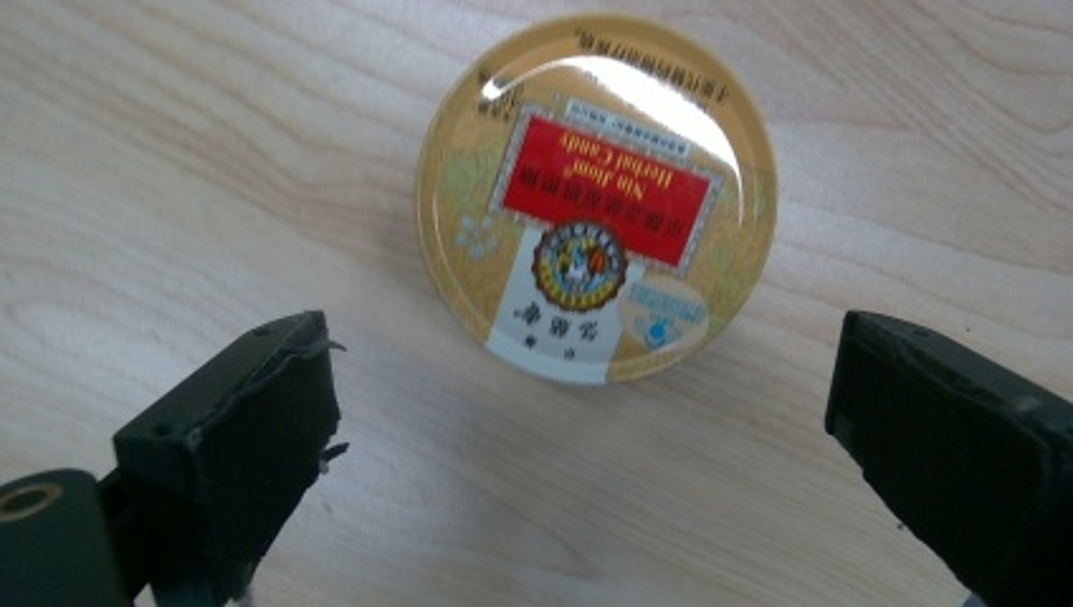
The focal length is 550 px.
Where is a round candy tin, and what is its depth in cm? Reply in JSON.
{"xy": [598, 183], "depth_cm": 10.3}
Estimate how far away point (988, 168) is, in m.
0.13
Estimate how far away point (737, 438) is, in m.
0.14
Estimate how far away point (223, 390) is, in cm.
6.6
